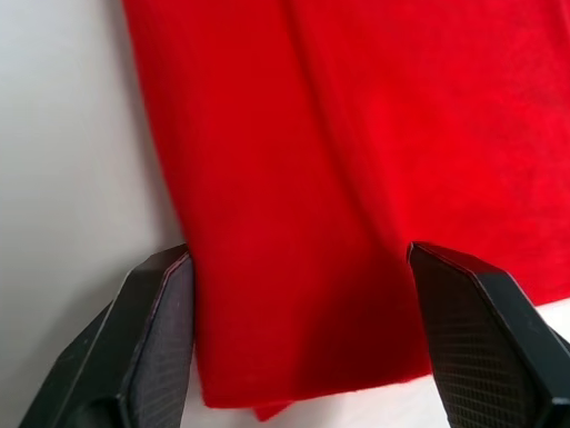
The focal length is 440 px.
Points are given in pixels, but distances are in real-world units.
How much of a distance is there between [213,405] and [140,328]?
0.03m

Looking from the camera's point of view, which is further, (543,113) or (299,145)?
(543,113)

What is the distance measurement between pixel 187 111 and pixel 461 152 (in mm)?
85

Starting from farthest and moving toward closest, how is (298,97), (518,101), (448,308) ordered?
1. (518,101)
2. (298,97)
3. (448,308)

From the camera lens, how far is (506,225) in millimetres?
132

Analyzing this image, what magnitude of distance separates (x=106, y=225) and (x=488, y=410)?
0.263 ft

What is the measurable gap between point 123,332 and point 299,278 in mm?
43

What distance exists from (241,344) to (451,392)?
0.04 metres

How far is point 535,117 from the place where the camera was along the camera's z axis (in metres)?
0.16

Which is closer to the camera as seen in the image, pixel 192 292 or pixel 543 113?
pixel 192 292

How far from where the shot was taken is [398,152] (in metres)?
0.12

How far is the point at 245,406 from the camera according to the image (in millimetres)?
89

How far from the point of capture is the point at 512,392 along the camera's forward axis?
0.198 ft

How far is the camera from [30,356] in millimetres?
81

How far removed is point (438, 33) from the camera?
14.9 cm

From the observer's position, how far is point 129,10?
0.10m

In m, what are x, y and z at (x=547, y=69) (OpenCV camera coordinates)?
(0.105, -0.058, 0.173)

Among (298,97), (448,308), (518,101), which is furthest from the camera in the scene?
(518,101)

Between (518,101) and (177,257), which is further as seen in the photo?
(518,101)

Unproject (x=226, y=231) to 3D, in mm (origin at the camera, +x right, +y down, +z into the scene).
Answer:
(-12, 4, 92)

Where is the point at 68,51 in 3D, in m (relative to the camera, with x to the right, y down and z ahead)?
(-0.050, -0.038, 0.101)

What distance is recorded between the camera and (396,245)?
10.4cm
